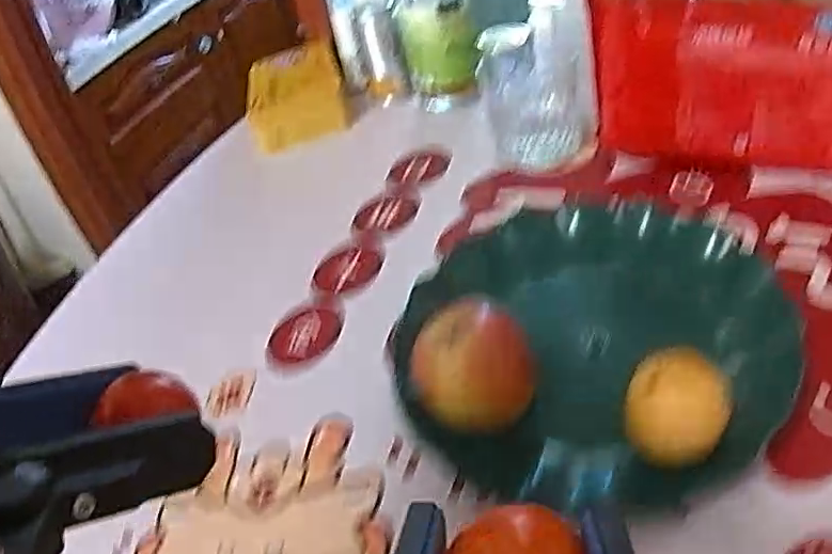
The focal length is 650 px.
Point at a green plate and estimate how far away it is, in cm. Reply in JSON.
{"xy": [734, 257], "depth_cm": 40.1}
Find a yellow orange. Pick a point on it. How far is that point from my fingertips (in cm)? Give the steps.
Where the fingertips would meet: at (517, 530), depth ≈ 12.9 cm
Yellow orange: at (675, 406), depth ≈ 30.3 cm
Forward = object depth − fingertip depth = 30.3 − 12.9 = 17.4 cm
Right of the fingertips ≈ 7.6 cm
Down from the fingertips ≈ -1.0 cm
Distance = √(forward² + right² + down²) = √(17.4² + 7.6² + (-1.0)²) = 19.0 cm
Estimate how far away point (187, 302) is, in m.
0.492
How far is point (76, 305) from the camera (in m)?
0.521
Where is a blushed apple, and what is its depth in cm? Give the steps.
Position in the image: (472, 361)
Edge pixels: (472, 299), (472, 433)
Size in pixels = 433 − 299 = 134 px
Physical size ≈ 7.1 cm
Distance = focal length × physical size ÷ size in pixels = 650 × 7.1 ÷ 134 = 34.4 cm
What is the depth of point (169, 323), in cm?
47.6
